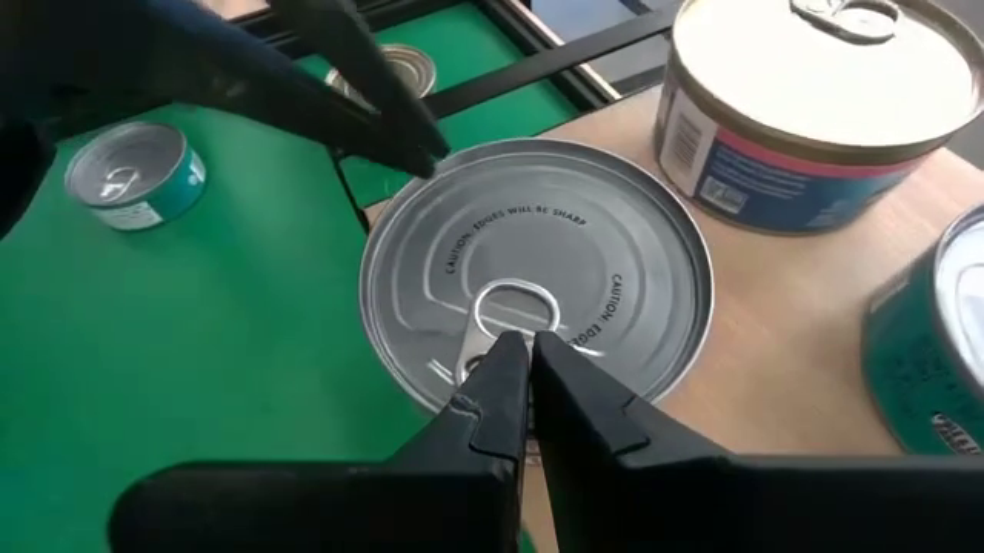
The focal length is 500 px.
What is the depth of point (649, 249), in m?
0.124
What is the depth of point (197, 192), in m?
0.383
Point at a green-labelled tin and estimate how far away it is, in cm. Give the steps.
Pixel: (134, 175)
Edge pixels: (89, 208), (186, 143)
Apparent span = √((186 − 89)² + (208 − 143)²) = 117 px
True span ≈ 7.9 cm
Depth = focal length × true span / apparent span = 500 × 7.9 / 117 = 33.8 cm
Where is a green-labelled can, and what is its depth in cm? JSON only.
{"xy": [924, 321], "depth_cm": 11.4}
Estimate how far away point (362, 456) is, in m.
0.276
